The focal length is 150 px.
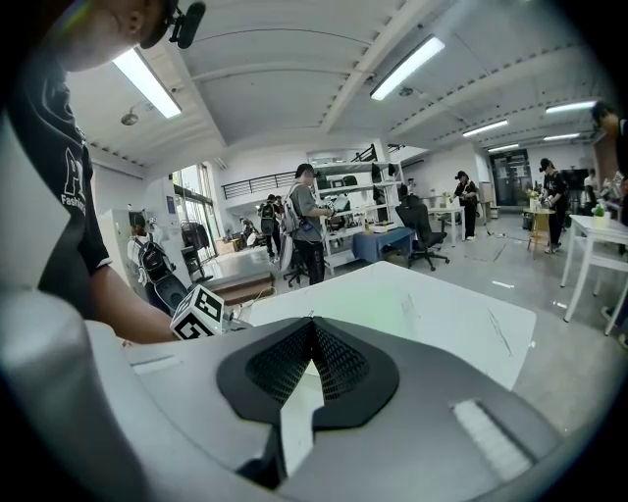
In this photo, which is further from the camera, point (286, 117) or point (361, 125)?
point (361, 125)

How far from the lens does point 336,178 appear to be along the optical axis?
256.3cm

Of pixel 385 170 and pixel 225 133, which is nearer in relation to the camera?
pixel 225 133

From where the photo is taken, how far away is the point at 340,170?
8.675 feet

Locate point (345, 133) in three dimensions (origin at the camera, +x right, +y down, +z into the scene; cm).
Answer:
(70.7, -250.1, 280.7)

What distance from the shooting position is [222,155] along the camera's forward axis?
233.7 cm

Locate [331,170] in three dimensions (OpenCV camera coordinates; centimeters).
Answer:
(31.3, -139.4, 253.8)

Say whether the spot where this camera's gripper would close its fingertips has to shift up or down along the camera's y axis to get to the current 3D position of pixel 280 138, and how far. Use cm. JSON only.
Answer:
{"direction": "up", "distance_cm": 214.1}

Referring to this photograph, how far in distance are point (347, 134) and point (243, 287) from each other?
3827 mm

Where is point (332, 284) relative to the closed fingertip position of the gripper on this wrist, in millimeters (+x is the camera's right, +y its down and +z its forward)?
(90, 126, 562)

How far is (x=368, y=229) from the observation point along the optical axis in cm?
226.9

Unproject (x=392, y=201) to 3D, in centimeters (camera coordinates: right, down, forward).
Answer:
(189.5, -108.7, 329.4)

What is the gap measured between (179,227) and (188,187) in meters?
2.351

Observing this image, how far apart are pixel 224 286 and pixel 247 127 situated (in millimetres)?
2935

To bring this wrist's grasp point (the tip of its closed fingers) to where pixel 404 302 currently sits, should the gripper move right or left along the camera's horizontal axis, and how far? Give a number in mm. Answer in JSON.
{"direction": "right", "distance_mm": 299}

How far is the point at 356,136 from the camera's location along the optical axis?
9.439 feet

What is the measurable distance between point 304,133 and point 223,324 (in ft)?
11.091

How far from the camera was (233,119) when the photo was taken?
178.2 centimetres

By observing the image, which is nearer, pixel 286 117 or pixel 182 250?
pixel 286 117

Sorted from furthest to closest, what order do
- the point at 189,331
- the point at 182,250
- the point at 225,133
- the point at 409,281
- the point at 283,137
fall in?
the point at 182,250
the point at 283,137
the point at 225,133
the point at 409,281
the point at 189,331

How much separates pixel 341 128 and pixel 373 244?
2.734m

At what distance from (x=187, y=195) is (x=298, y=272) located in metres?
4.958

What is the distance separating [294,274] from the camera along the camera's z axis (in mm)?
2732

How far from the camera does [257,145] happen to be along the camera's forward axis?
2.401 metres

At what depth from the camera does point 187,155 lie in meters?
2.061

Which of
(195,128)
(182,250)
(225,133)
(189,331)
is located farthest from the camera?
(182,250)

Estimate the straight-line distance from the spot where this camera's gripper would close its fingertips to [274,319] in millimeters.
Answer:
460
